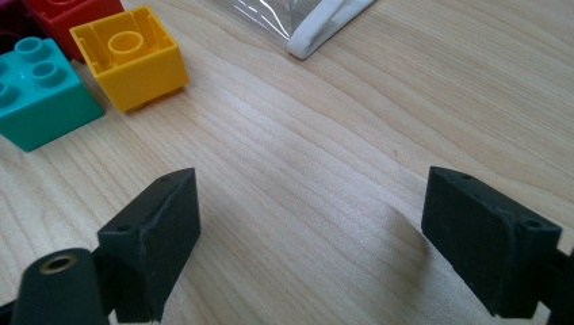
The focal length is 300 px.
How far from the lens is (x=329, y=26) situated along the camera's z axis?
6.07 inches

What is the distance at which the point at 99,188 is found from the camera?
4.22 inches

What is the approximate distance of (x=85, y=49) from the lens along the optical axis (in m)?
0.11

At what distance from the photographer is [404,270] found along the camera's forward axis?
0.10 metres

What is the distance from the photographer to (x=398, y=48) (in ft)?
0.50

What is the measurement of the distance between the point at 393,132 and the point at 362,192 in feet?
0.11

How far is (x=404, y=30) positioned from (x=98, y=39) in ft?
0.49

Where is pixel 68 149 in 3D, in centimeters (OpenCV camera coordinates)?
(-8.5, -0.5, 11.4)

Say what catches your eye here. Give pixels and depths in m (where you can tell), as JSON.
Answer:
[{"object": "red brick", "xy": [67, 14]}, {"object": "yellow brick", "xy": [129, 57], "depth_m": 0.113}, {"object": "teal brick", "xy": [37, 92], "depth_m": 0.105}]

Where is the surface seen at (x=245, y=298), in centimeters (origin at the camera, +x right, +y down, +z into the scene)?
(-1.3, 4.2, 9.1)

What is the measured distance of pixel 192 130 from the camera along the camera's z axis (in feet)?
0.40

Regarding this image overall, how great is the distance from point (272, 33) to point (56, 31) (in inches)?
3.73

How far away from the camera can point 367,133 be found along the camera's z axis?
0.12 meters

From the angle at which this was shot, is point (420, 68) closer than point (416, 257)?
No

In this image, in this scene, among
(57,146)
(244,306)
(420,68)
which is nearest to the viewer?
(244,306)

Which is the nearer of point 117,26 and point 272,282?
point 272,282

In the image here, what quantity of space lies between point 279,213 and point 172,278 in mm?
45

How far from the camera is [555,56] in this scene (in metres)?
0.15
